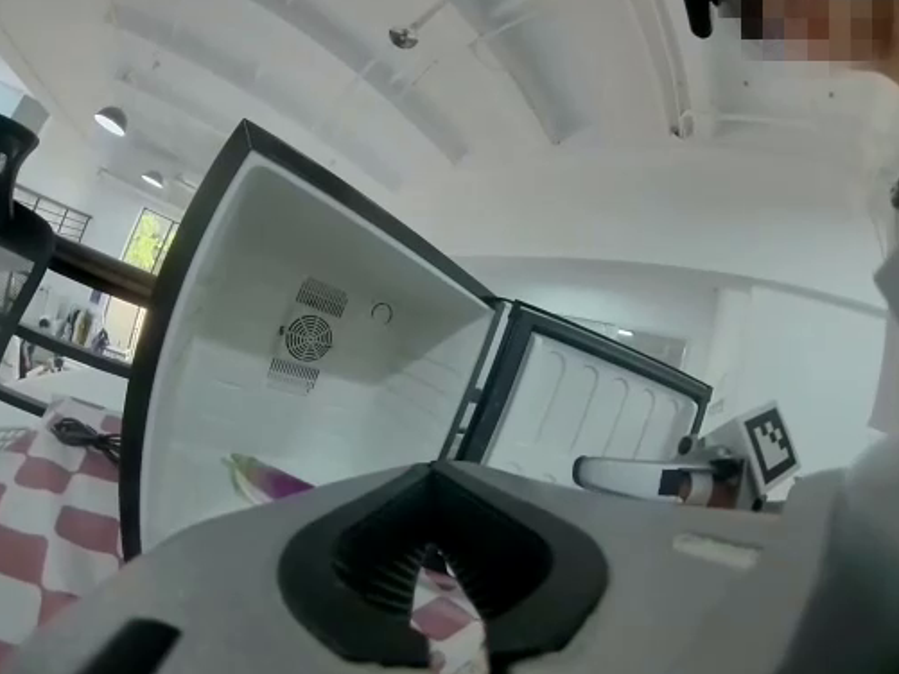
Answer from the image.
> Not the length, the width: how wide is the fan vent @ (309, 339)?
Approx. 0.08 metres
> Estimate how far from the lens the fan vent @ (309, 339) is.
Approx. 0.47 metres
